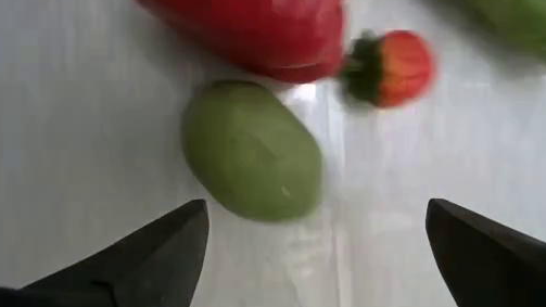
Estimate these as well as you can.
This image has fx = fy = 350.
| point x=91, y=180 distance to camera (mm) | 158 |
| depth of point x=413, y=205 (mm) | 181 |
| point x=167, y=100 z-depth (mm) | 159 |
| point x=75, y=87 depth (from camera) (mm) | 154 |
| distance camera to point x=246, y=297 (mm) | 172 |
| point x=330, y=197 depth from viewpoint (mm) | 174 |
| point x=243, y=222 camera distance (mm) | 169 |
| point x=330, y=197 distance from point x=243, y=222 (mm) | 44 |
